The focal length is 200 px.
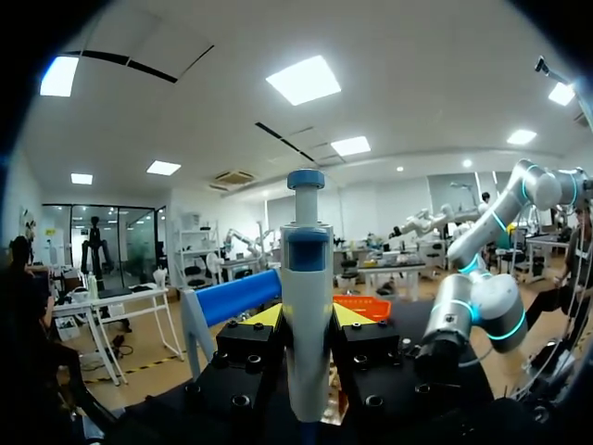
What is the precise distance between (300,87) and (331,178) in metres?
3.190

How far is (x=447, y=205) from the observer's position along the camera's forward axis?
4.858 ft

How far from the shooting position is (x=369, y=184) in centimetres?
505.4

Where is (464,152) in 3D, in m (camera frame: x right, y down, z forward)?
(3.248, -1.633, 2.800)

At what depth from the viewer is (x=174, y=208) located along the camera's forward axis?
404.4cm

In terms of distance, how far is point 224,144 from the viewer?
104.29 inches

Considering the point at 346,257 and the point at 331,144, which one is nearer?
the point at 331,144

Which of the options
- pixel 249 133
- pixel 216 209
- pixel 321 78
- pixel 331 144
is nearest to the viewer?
pixel 321 78

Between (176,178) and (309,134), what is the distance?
305.3 cm

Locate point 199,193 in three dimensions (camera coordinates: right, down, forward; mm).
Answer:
(-2882, -1056, 4720)

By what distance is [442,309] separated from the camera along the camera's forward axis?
28.6 cm

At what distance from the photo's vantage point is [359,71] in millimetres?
1409

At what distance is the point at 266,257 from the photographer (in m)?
3.178

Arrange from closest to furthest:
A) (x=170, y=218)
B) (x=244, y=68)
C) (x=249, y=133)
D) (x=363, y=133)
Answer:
(x=244, y=68), (x=249, y=133), (x=363, y=133), (x=170, y=218)

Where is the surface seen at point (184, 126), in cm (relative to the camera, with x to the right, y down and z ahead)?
(-157.8, -137.8, 193.4)

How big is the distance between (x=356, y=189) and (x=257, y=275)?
16.916ft

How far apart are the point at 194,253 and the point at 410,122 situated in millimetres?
5142

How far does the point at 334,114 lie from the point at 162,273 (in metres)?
2.634

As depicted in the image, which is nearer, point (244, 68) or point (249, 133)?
point (244, 68)

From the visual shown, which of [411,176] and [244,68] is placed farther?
[411,176]

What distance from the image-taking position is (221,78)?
1.324 metres

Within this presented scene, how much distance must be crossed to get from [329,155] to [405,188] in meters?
2.510

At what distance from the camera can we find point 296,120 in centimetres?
233.0
